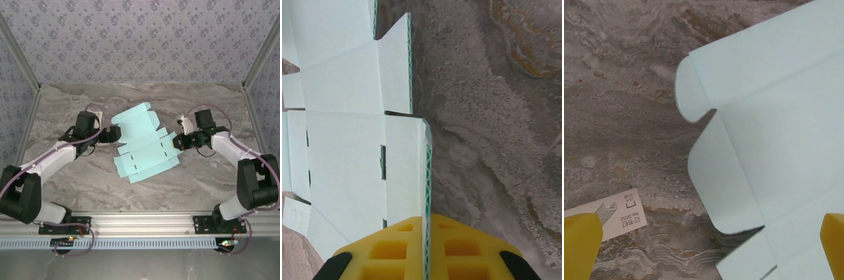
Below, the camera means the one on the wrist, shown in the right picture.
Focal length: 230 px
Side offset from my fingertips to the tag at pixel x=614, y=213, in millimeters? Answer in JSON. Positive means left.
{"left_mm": 72}
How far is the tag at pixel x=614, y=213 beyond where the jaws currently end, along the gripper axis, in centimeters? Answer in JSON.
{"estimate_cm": 6}
